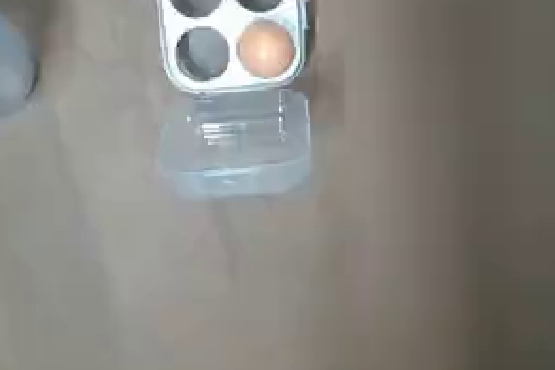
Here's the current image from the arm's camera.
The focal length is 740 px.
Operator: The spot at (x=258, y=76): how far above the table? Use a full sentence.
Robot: Measured up from the table, the spot at (x=258, y=76) is at 4.2 cm.
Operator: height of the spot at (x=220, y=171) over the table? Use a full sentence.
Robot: The spot at (x=220, y=171) is 13.5 cm above the table.
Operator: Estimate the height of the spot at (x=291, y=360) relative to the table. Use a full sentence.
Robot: The spot at (x=291, y=360) is 0.0 cm above the table.
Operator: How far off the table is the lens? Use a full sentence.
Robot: The lens's height over the table is 57.9 cm.
